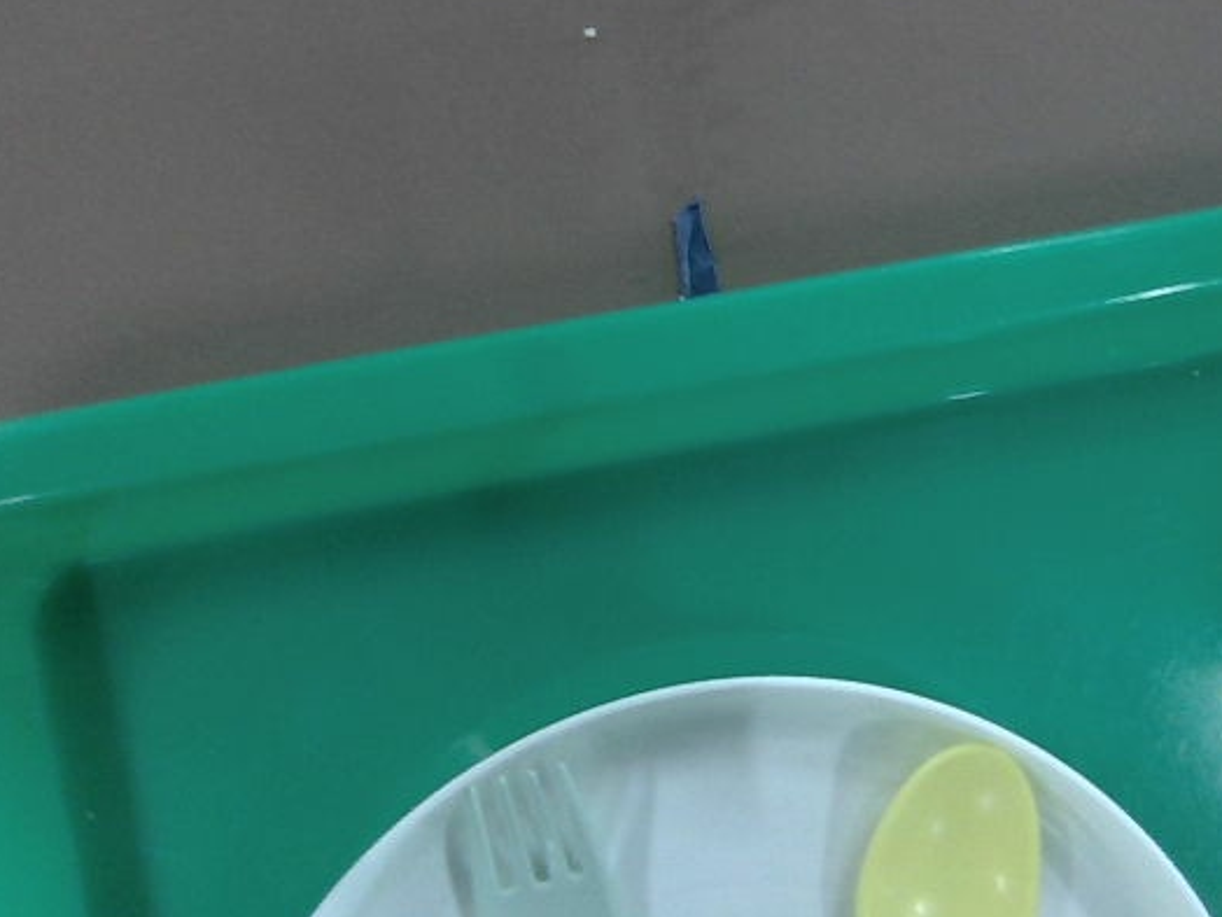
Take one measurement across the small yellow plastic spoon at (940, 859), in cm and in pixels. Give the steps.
Actual span ≈ 3.3 cm
Edges: (866, 859), (1038, 859)
Apparent span = 1038 − 866 = 172 px
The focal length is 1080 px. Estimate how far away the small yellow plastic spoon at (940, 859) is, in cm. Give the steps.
Distance = focal length × actual span / apparent span = 1080 × 3.3 / 172 = 20.7 cm
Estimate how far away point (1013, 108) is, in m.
0.220
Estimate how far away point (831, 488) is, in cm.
21.4
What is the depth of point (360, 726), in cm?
20.5
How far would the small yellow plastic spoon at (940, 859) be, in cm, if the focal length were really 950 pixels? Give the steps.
Distance = focal length × actual span / apparent span = 950 × 3.3 / 172 = 18.2 cm
